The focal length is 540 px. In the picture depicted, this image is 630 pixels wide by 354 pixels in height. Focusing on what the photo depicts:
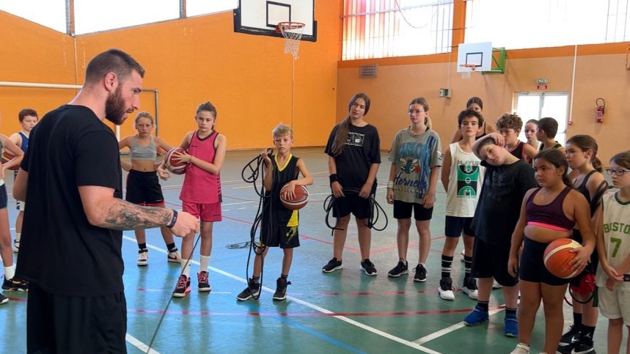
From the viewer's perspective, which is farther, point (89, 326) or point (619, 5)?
point (619, 5)

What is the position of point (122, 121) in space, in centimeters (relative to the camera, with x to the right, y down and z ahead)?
(-77, -22, 216)

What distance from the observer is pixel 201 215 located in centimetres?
490

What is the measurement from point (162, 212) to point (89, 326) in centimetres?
53

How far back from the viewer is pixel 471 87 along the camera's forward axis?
18.6 meters

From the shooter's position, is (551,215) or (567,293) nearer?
(551,215)

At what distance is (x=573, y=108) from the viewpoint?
53.4 ft

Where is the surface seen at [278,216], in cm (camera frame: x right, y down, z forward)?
(-32, 34, 461)

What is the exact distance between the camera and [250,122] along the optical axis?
20.3 metres

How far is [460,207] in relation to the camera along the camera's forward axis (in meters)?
4.88

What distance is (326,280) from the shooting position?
536cm

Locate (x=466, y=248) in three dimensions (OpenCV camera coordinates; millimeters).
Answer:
(1536, 720, 5398)

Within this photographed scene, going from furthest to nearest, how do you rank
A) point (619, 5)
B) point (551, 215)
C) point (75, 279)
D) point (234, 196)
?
1. point (619, 5)
2. point (234, 196)
3. point (551, 215)
4. point (75, 279)

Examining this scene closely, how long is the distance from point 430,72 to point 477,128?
15.5m

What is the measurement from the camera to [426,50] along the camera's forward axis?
20122mm

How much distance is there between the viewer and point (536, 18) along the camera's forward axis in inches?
673

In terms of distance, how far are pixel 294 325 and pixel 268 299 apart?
64 cm

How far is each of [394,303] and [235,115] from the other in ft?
52.2

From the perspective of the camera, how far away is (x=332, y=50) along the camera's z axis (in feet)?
74.6

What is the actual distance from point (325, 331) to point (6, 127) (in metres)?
14.3

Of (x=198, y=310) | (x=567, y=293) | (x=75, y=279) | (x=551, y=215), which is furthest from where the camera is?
(x=567, y=293)

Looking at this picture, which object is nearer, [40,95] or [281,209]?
[281,209]

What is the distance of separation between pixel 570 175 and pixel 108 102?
3.28 m
